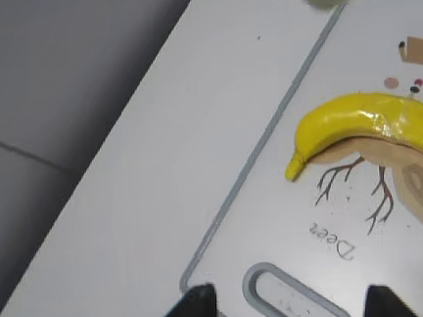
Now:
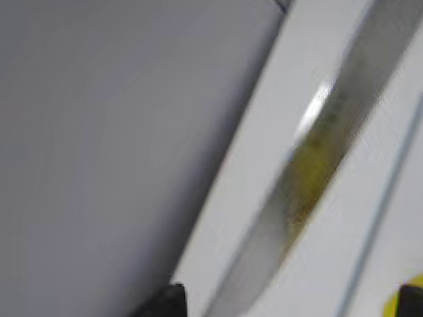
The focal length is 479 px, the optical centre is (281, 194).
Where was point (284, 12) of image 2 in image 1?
out of view
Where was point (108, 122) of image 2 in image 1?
out of view
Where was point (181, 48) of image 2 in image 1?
out of view
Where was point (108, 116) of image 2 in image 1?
out of view
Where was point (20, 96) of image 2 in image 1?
out of view
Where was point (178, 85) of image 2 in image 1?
out of view
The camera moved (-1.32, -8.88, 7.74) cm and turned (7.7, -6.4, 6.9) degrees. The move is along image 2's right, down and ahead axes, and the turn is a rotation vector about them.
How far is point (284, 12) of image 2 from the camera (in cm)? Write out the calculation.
In image 1: out of view, so can't triangulate
Depth: about 54.2 cm
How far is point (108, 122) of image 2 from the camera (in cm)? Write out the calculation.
In image 1: out of view, so can't triangulate
Depth: about 45.0 cm
